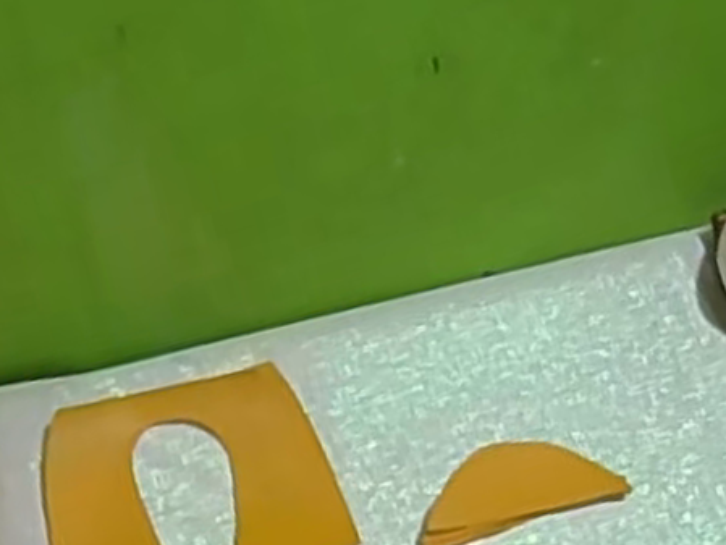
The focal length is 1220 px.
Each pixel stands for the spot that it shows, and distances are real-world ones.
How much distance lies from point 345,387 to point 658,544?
0.620ft

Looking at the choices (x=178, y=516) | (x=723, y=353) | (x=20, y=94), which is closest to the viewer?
(x=20, y=94)

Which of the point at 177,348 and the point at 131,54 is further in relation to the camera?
the point at 177,348

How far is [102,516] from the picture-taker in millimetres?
623

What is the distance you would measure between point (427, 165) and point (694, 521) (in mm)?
233

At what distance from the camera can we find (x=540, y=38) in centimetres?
60.3

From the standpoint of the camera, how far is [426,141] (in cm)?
63.5

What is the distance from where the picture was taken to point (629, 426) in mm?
666

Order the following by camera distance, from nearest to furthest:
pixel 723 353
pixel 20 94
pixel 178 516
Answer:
1. pixel 20 94
2. pixel 178 516
3. pixel 723 353

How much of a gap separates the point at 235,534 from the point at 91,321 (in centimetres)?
14.7

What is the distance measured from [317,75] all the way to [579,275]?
0.764ft

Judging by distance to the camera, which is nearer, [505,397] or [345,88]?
[345,88]

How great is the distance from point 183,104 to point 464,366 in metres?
0.22

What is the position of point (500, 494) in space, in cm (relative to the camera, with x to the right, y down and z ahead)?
(7.2, 11.6, 63.6)

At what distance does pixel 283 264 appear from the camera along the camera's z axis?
26.96 inches

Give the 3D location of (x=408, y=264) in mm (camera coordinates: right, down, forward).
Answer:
(27, -5, 715)

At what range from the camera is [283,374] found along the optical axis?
685 millimetres

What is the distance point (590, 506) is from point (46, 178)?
1.055ft

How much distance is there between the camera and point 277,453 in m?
0.66

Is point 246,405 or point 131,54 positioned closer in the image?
point 131,54

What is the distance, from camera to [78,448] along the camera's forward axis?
0.64 metres

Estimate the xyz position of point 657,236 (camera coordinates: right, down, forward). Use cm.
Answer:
(18.4, -2.2, 75.9)

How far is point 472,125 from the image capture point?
0.64 metres
